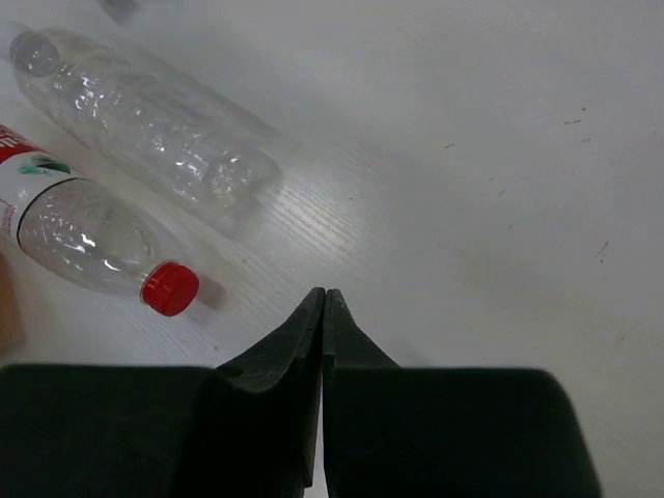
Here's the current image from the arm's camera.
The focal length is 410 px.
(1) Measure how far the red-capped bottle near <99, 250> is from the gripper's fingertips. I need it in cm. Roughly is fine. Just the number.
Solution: 18
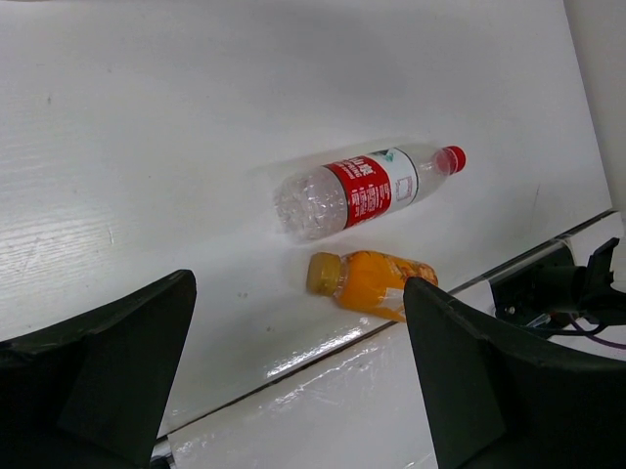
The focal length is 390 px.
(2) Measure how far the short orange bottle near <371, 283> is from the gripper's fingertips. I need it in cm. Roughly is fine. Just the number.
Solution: 20
